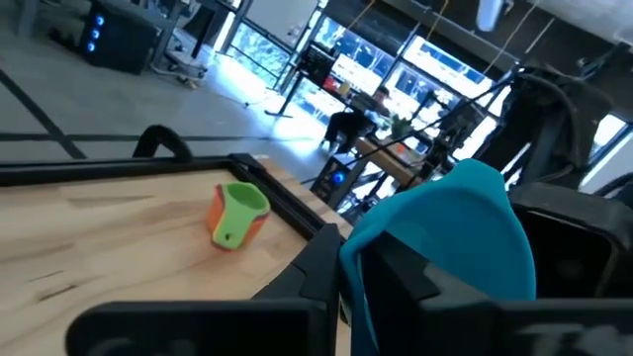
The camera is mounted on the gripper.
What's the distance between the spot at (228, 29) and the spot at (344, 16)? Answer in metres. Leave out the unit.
1.84
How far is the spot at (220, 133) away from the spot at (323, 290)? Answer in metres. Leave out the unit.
3.69
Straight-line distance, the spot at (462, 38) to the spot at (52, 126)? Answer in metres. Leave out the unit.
4.44
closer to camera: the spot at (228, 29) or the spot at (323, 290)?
spot at (323, 290)
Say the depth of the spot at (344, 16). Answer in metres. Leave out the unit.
4.57
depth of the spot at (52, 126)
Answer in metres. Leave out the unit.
2.03
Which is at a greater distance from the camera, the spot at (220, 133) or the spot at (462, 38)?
spot at (462, 38)
